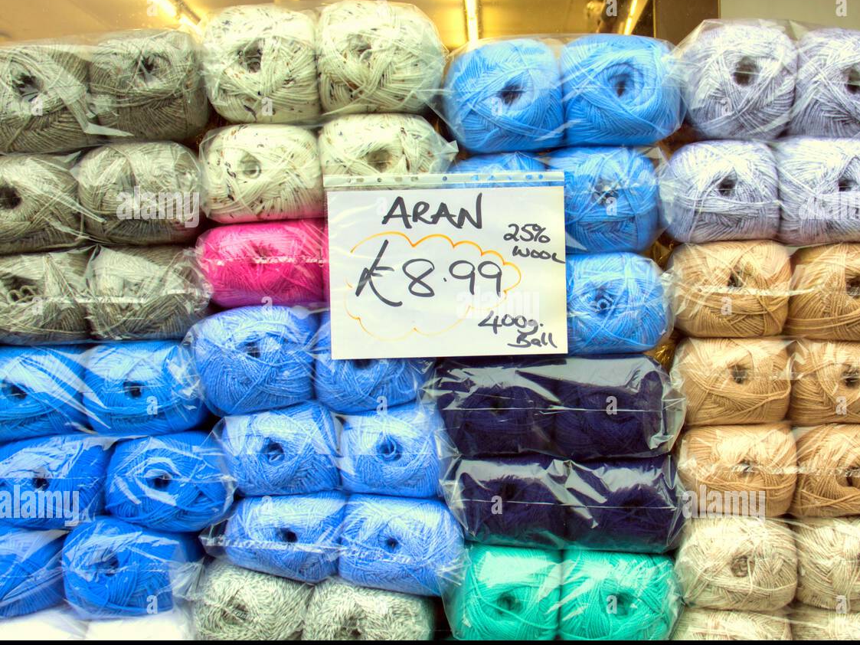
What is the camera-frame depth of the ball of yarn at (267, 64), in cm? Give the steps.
Opposite edges: (201, 64), (316, 64)
Physical size parallel to the image plane ~ 20.4 cm
Apparent size = 316 - 201 = 115 px
Focal length ~ 610 px
Distance from the camera = focal length * physical size / apparent size = 610 * 20.4 / 115 = 108.2 cm
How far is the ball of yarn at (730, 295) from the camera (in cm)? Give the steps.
Opposite edges: (670, 288), (790, 288)
Physical size parallel to the image plane ~ 21.4 cm
Apparent size = 790 - 670 = 120 px
Distance from the camera = focal length * physical size / apparent size = 610 * 21.4 / 120 = 108.8 cm
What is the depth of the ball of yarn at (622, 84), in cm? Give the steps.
Opposite edges: (561, 91), (682, 90)
Physical size parallel to the image plane ~ 21.3 cm
Apparent size = sqrt((682 - 561)**2 + (91 - 90)**2) = 121 px
Distance from the camera = focal length * physical size / apparent size = 610 * 21.3 / 121 = 107.4 cm
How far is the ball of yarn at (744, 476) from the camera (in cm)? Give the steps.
Opposite edges: (676, 468), (797, 468)
Physical size parallel to the image plane ~ 21.8 cm
Apparent size = 797 - 676 = 121 px
Distance from the camera = focal length * physical size / apparent size = 610 * 21.8 / 121 = 109.9 cm
